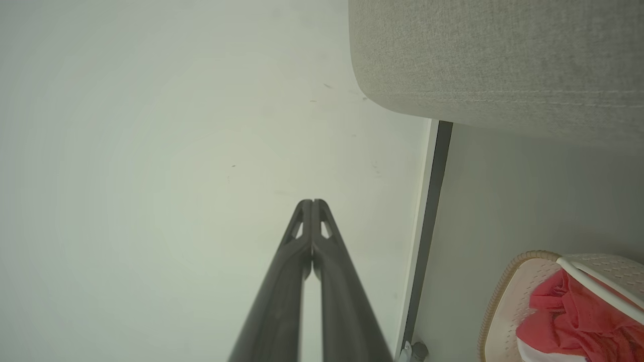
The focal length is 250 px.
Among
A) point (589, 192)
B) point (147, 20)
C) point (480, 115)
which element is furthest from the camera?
point (147, 20)

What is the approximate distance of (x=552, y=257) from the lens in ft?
1.05

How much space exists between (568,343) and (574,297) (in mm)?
70

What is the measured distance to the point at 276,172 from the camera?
65.6 centimetres

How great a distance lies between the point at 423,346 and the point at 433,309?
0.19 metres

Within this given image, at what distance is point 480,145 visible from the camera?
1.963ft

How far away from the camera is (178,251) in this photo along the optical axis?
71.2 centimetres

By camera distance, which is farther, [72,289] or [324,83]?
[72,289]

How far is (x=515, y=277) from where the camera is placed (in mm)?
387

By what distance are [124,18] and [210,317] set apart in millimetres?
837

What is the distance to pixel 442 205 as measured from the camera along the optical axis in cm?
75.6

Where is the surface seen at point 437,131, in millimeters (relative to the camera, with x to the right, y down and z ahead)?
(298, -176, 651)

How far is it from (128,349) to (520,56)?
1241 millimetres

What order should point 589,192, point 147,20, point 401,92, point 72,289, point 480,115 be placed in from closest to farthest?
point 480,115
point 401,92
point 589,192
point 147,20
point 72,289

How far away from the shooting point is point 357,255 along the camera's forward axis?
31.76 inches

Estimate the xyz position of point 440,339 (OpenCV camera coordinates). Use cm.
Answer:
(38.9, 46.6, 81.5)

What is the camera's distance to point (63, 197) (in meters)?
0.59

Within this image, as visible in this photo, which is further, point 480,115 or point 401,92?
point 401,92

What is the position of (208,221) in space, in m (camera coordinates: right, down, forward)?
(-0.319, 0.063, 0.689)

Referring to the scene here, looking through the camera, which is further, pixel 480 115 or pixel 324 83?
pixel 324 83

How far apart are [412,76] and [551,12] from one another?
153 mm

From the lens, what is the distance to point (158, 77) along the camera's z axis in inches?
20.75

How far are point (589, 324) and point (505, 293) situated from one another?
4.19 inches
